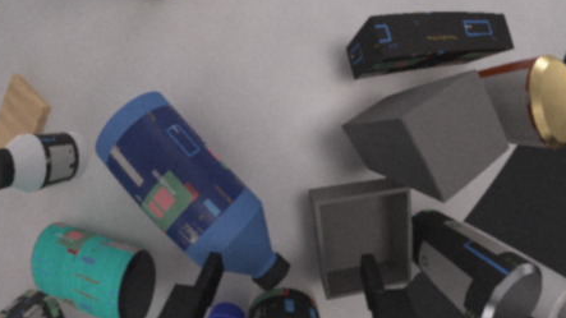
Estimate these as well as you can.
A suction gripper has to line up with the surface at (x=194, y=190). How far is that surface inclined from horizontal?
28 deg.

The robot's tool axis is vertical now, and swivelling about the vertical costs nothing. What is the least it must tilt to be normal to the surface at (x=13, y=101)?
0 deg.

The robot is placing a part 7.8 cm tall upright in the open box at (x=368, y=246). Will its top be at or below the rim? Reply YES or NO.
NO.

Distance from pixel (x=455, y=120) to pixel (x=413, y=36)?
7.6 cm.

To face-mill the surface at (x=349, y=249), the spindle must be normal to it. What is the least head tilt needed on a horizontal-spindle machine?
90 deg.

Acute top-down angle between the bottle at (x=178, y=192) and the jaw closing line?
47 deg.

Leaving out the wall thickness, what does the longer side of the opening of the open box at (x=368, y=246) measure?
7.6 cm.

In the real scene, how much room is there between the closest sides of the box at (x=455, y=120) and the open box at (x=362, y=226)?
1.0 cm.

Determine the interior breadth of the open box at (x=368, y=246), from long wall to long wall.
6.6 cm.

